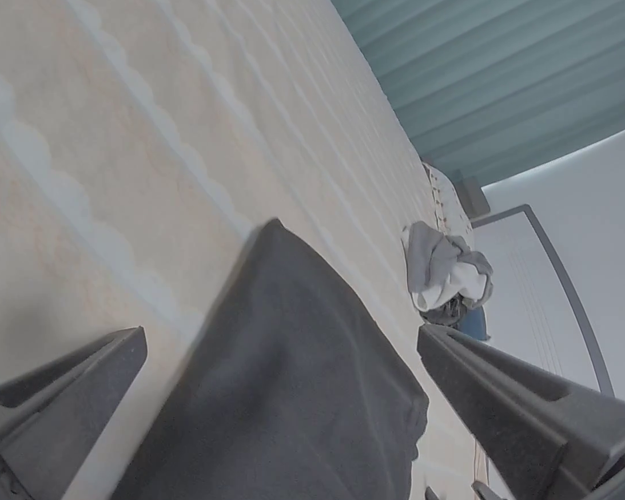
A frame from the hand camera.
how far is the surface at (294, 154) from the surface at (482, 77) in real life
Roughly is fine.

~159 cm

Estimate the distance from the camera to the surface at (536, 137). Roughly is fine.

~145 cm

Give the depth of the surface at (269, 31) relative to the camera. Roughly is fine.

~31 cm

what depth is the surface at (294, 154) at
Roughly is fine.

~28 cm

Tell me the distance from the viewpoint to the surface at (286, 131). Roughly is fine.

~27 cm

